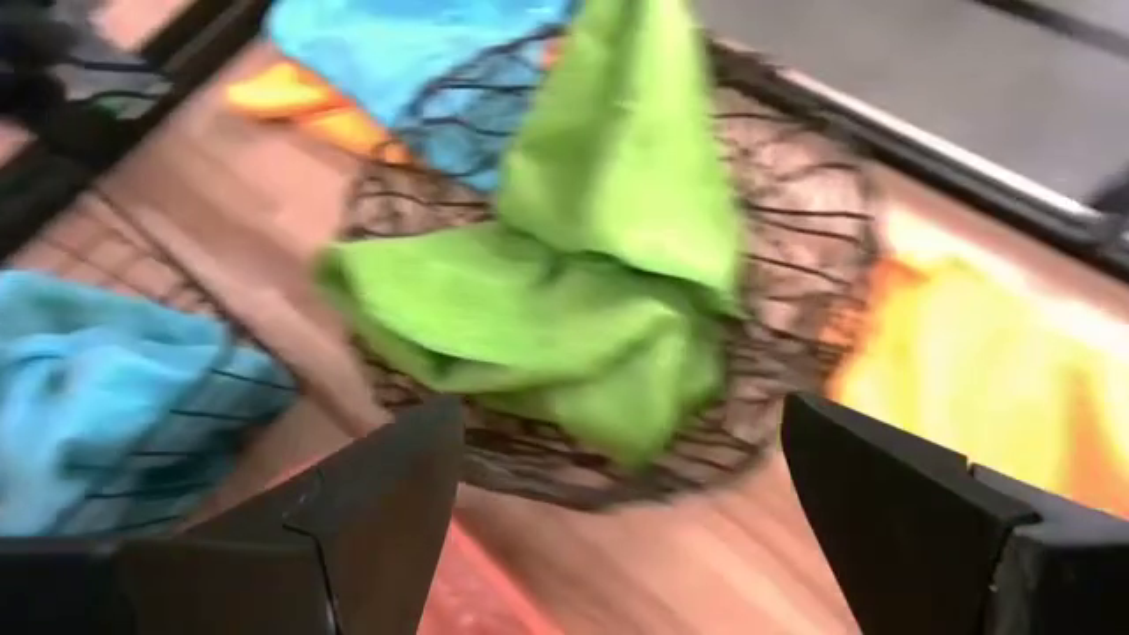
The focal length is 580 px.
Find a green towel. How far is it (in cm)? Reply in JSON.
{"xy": [547, 309], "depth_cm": 32.3}
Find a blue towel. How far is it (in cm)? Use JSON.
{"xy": [112, 360], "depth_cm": 31.7}
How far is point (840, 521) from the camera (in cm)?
8.7
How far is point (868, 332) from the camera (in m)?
0.389
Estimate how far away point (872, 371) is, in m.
0.375
